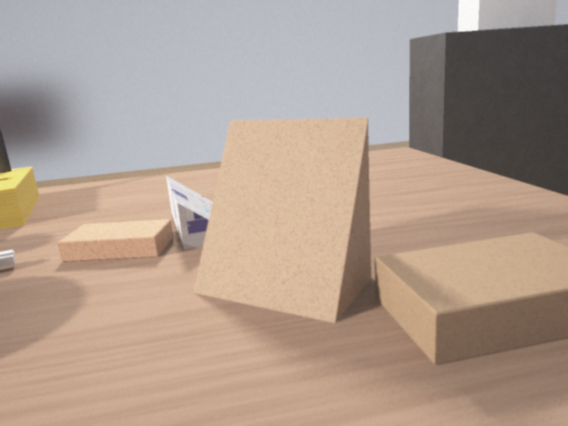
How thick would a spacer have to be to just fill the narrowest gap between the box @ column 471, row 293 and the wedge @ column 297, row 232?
about 0.011 m
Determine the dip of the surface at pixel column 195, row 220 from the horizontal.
about 90 deg
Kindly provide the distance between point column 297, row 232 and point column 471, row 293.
about 0.096 m
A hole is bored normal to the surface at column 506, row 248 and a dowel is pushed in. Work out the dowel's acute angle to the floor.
about 90 deg
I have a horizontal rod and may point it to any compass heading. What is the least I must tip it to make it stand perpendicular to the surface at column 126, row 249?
about 0 deg
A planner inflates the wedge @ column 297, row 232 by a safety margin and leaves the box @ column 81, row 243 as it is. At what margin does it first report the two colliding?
about 0.065 m
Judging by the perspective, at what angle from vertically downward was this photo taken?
about 73 deg
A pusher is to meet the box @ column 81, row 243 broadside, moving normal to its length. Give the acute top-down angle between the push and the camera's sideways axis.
about 86 deg
